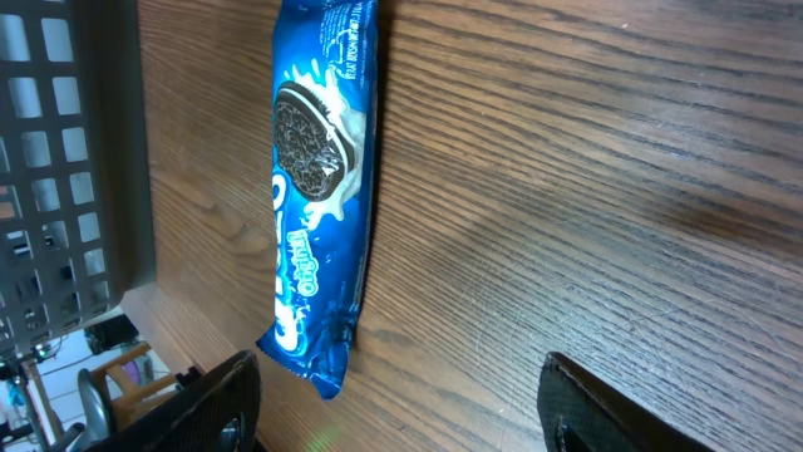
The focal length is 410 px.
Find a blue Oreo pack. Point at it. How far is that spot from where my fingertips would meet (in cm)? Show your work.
Where the fingertips would meet: at (397, 373), depth ≈ 9.5 cm
Blue Oreo pack: at (324, 32), depth ≈ 15.1 cm
Forward = object depth - fingertip depth = 15.1 - 9.5 = 5.6 cm
Right of the fingertips ≈ -2.7 cm
Down from the fingertips ≈ -10.6 cm
Total distance = sqrt(forward^2 + right^2 + down^2) = sqrt(5.6^2 + (-2.7)^2 + (-10.6)^2) = 12.3 cm
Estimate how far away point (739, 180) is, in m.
0.105
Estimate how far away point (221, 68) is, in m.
0.245
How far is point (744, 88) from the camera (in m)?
0.100
